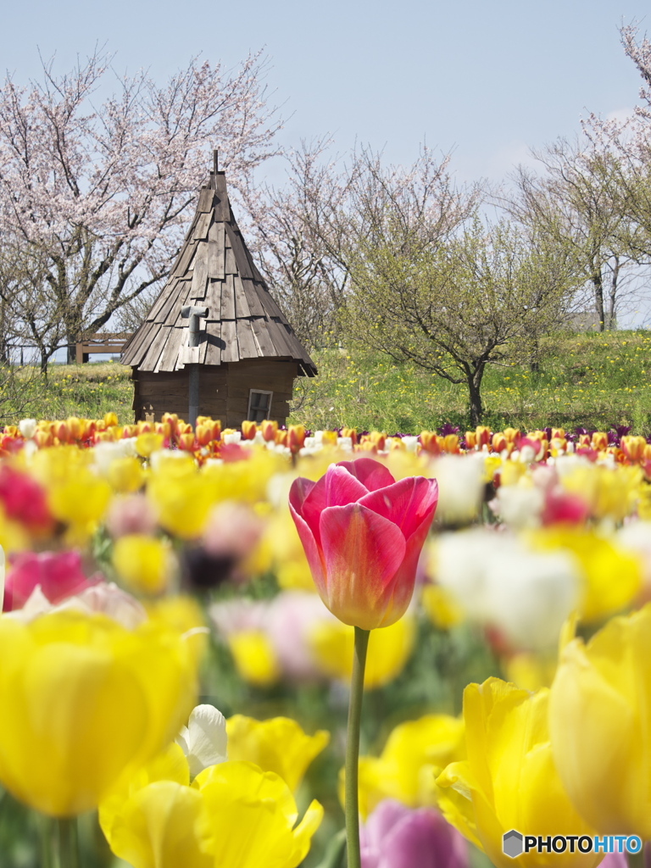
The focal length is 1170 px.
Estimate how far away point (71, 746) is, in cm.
41.8
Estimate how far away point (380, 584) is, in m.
0.443
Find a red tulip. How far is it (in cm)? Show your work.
Pixel: (364, 538)
Edges: (358, 459), (370, 628)
Size in pixels = sqrt((370 - 358)^2 + (628 - 459)^2) = 169 px
True size ≈ 6.5 cm
Distance = focal length * true size / size in pixels = 1170 * 6.5 / 169 = 45.0 cm
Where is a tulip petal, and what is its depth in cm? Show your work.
Pixel: (359, 564)
Edges: (356, 503), (364, 628)
Size in pixels = sqrt((364 - 356)^2 + (628 - 503)^2) = 125 px
True size ≈ 4.8 cm
Distance = focal length * true size / size in pixels = 1170 * 4.8 / 125 = 44.9 cm
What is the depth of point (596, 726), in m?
0.416
